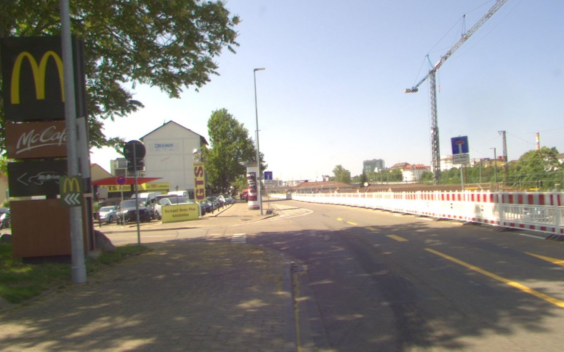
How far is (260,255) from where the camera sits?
949 centimetres

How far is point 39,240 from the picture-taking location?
8.20 meters

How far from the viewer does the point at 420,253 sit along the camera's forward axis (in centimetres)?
878

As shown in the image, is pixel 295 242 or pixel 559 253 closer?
pixel 559 253

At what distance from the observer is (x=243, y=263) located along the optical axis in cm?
851

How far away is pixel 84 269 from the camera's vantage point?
697cm

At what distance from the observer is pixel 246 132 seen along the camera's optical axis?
259 ft

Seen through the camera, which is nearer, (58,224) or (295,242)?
(58,224)

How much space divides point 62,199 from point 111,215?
94.9 ft

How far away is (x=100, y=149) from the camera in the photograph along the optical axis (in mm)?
11552

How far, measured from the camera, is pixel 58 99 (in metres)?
8.27

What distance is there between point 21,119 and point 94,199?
78.7 inches

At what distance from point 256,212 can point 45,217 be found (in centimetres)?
2570

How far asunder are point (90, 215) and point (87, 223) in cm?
26

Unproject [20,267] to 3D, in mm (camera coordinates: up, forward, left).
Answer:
(-1659, 7786, 4894)

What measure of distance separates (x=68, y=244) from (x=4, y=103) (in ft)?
10.6

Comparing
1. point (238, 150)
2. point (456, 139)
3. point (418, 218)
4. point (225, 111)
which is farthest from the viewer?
point (225, 111)

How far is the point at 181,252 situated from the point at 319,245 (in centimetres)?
375

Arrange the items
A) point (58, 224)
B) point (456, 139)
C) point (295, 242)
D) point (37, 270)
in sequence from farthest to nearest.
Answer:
point (456, 139)
point (295, 242)
point (58, 224)
point (37, 270)

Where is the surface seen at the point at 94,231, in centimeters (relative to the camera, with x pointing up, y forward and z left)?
(-111, 843, 383)

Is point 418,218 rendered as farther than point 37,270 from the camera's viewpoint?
Yes

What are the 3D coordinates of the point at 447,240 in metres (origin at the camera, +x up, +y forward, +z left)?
(-1.61, 10.24, -4.28)

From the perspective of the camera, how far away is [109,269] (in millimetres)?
8485
